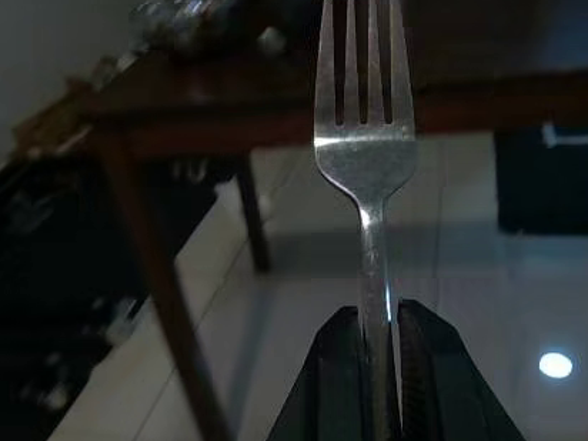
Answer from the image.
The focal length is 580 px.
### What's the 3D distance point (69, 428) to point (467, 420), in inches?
Point (467, 420) lies at a distance from point (69, 428) of about 48.6 in.

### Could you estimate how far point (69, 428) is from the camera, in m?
The estimated depth of point (69, 428) from the camera is 1.146 m.

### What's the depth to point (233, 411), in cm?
From the viewpoint of this photo, point (233, 411) is 111.2 cm away.

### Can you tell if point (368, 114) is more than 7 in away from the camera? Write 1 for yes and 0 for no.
0

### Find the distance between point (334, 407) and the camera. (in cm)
Seen from the camera, point (334, 407) lies at a depth of 7.5 cm.

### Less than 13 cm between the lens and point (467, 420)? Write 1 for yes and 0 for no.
1

